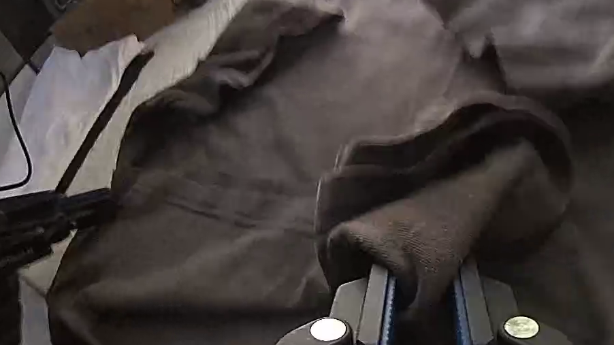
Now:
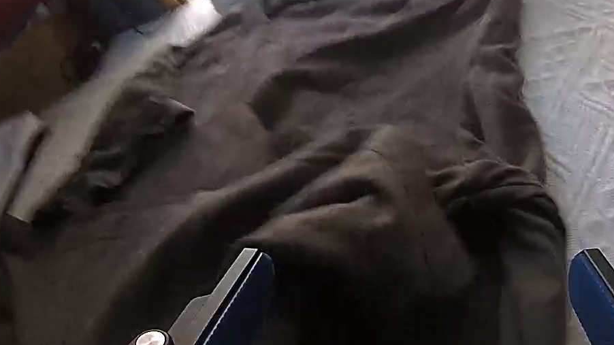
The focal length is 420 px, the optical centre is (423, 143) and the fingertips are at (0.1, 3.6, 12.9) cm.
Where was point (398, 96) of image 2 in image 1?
out of view
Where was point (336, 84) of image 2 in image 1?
out of view
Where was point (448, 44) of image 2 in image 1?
out of view
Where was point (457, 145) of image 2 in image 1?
out of view
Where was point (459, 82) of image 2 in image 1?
out of view
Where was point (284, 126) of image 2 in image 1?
[467, 16]
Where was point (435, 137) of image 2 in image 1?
out of view
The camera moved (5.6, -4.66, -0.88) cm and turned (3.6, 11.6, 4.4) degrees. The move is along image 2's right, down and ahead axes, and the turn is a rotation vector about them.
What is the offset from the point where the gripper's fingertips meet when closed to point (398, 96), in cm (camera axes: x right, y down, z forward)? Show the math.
Same point in image 1: out of view, so can't triangulate
Depth ≈ 24.0 cm
Right of the camera = (x − centre x) × depth / focal length = (398 − 423) × 24.0 / 420 = -1.4 cm
Down from the camera = (y − centre y) × depth / focal length = (96 − 143) × 24.0 / 420 = -2.7 cm
Offset = (right, down, depth) − fingertips = (-1.4, -2.7, 24.0) − (0.1, 3.6, 12.9) = (-1.5, -6.3, 11.1) cm
If I closed now, would that point be between the fingertips? no
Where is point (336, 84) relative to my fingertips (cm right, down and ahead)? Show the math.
Same point in image 1: out of view, so can't triangulate
Depth ≈ 26.3 cm
Right of the camera ≈ -5.6 cm
Down from the camera ≈ -3.7 cm
Offset = (right, down, depth) − fingertips = (-5.6, -3.7, 26.3) − (0.1, 3.6, 12.9) = (-5.7, -7.3, 13.4) cm
If I closed now, would that point be between the fingertips? no
